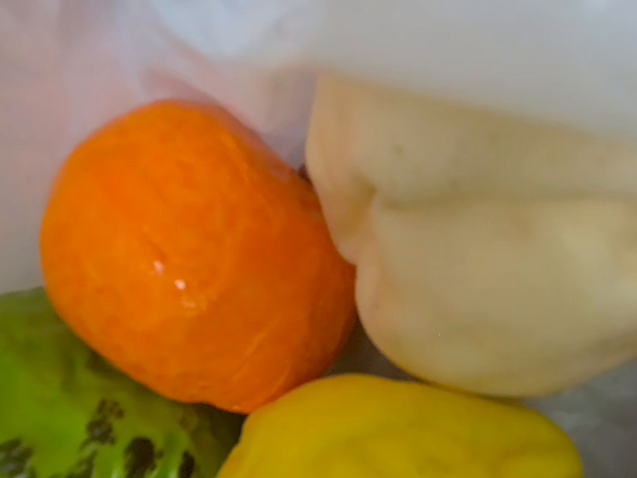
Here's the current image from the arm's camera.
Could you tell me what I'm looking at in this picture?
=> It's a close-up of produce-like items in orange, pale cream, yellow and dark-blotched green, surrounded by whitish, plastic-like material.
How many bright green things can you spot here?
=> Just one
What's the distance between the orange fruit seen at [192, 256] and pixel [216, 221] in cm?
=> 0.6 cm
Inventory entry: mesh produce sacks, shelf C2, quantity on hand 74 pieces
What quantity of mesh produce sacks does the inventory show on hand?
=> The inventory shows 74 pieces on hand.
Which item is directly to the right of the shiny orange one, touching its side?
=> The pale cream-coloured one
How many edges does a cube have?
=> Twelve edges
